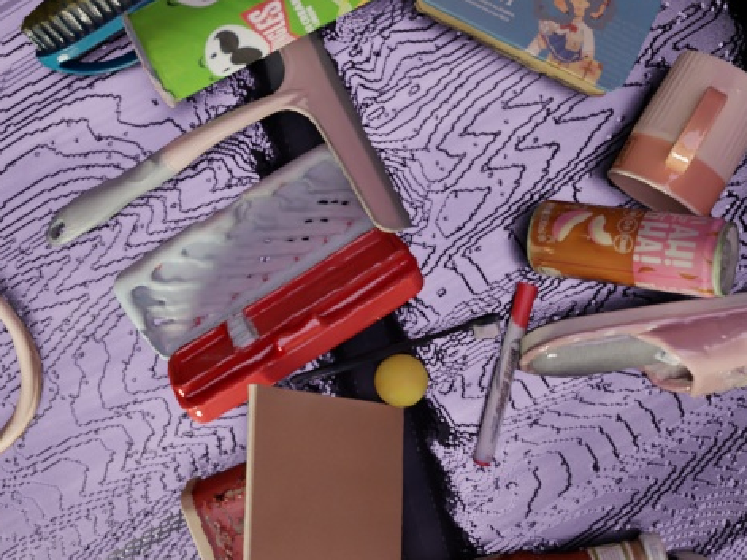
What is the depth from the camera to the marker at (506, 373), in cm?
112.0
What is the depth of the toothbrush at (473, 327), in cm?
108.0
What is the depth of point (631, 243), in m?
1.038
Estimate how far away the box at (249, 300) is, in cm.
105.6
